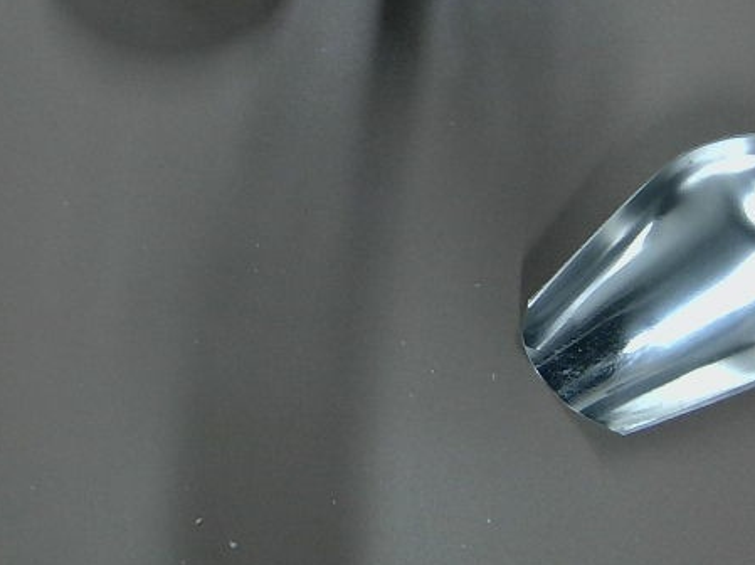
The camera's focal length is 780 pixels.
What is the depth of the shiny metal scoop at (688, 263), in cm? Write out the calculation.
Physical size ≈ 9.6 cm
Edges: (654, 176), (739, 390)
Apparent size = √((739 - 654)² + (390 - 176)²) = 230 px
Depth = focal length · physical size / apparent size = 780 · 9.6 / 230 = 32.6 cm
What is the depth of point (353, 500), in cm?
35.6
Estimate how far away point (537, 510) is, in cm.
34.7
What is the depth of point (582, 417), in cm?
35.0
